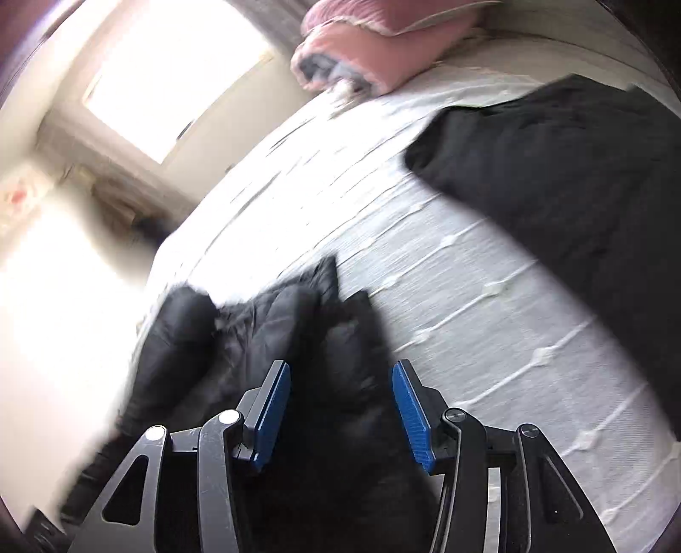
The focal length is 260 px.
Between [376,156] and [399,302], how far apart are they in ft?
0.828

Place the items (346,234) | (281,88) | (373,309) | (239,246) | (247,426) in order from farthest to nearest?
(281,88) > (239,246) > (346,234) > (373,309) > (247,426)

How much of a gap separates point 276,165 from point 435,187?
0.473m

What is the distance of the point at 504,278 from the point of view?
17.5 cm

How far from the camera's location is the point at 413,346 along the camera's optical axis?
19.6 cm

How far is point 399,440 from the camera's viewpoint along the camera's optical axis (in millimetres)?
153

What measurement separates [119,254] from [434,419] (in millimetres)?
2533

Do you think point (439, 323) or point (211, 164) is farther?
point (211, 164)

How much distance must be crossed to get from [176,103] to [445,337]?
8.606ft

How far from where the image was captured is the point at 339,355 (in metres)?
0.205

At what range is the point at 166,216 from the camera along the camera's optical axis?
1.906 metres

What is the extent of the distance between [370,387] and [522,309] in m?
0.126

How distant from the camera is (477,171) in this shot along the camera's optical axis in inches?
7.18

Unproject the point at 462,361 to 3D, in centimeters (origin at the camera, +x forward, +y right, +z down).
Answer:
(16.7, 8.6, 4.5)

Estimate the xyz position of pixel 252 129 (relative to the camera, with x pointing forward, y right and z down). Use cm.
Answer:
(186.0, -76.7, -147.2)

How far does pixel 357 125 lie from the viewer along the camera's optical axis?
0.450 m

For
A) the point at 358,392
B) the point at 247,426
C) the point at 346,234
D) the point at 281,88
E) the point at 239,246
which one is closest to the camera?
the point at 247,426

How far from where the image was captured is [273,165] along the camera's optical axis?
0.601m

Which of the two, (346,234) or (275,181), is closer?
(346,234)

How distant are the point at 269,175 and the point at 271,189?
9.8cm

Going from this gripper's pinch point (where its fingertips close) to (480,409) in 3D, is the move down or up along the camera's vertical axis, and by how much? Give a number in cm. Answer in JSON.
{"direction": "down", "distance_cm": 3.6}

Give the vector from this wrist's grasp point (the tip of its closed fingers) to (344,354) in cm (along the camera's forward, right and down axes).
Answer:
(7.5, 0.3, 0.8)

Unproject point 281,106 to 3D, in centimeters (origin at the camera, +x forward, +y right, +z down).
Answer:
(178.5, -50.7, -164.6)

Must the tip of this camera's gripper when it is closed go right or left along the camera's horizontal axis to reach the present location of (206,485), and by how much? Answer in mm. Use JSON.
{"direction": "left", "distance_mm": 33}

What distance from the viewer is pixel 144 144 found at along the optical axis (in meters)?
1.573

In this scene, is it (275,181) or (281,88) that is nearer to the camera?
(275,181)

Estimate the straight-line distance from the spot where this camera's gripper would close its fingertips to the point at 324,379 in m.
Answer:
0.075
